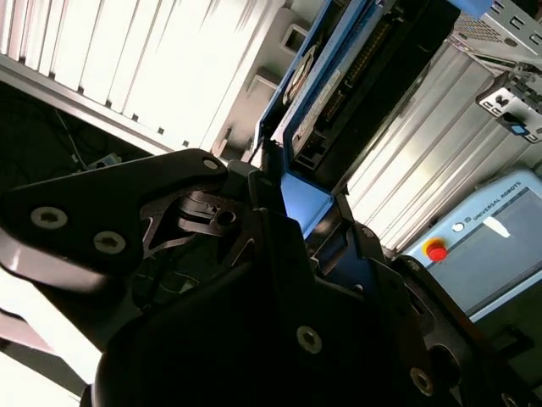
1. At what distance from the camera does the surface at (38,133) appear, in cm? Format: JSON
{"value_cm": 133.7}
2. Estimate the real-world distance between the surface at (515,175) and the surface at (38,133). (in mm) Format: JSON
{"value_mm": 1565}
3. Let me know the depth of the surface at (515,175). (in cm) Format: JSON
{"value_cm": 47.5}
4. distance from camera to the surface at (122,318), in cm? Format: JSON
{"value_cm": 6.6}
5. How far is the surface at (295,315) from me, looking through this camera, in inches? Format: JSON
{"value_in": 2.7}
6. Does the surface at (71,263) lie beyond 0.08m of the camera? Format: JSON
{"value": false}
